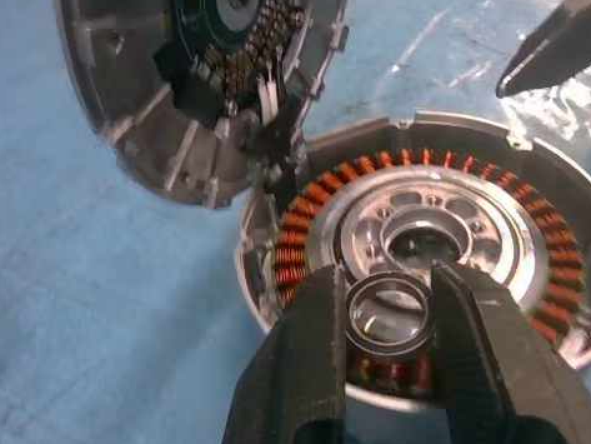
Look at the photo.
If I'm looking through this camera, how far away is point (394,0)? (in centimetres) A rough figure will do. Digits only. 28
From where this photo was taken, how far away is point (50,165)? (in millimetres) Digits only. 206
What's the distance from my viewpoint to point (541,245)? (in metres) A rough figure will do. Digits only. 0.12
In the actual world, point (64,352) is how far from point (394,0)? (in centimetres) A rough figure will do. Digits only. 25
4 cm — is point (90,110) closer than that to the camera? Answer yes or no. No
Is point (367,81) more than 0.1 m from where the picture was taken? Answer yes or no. Yes
